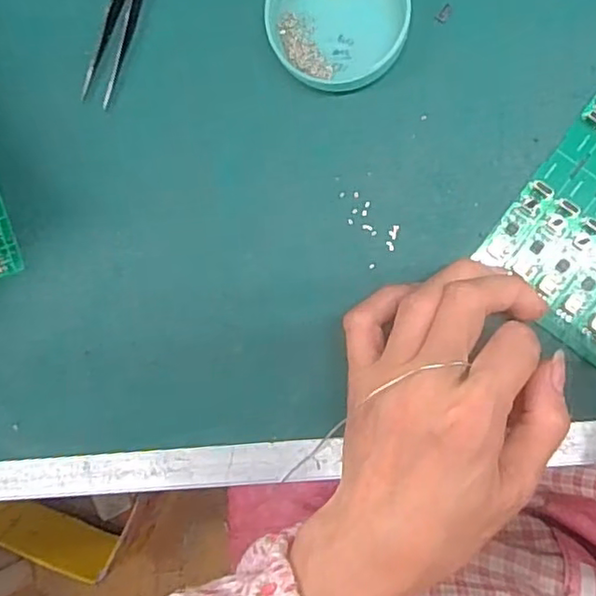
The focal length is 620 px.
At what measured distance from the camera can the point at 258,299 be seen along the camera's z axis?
0.301 metres

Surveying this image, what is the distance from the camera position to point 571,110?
274 millimetres

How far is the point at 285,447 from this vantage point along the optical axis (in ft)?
0.975

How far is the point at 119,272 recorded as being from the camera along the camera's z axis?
314 mm

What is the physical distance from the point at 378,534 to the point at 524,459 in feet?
0.214

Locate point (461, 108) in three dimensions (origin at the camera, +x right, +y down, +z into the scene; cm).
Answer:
(7.6, -8.8, 28.3)

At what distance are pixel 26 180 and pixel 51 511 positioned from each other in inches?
32.91

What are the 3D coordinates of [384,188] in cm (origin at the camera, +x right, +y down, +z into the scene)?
(4.1, -5.1, 29.0)

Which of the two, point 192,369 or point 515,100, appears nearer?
point 515,100

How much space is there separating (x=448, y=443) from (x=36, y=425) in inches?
8.24

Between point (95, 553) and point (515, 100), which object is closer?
point (515, 100)

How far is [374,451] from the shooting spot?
249 mm

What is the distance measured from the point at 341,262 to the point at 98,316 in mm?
125

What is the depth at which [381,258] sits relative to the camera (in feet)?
0.951

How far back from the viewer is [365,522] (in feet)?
0.813

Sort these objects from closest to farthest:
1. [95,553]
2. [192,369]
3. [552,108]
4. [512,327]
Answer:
[512,327] < [552,108] < [192,369] < [95,553]

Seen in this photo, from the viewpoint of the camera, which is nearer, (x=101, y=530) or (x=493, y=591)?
(x=493, y=591)

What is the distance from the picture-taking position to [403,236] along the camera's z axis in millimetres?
288

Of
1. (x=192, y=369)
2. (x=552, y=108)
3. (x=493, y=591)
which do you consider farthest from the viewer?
(x=493, y=591)

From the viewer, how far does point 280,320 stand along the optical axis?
0.979 feet

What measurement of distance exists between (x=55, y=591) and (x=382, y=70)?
116.3 cm

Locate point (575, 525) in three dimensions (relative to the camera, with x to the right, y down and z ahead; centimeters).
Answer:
(18.6, 15.2, 39.9)

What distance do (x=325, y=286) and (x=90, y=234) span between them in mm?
121
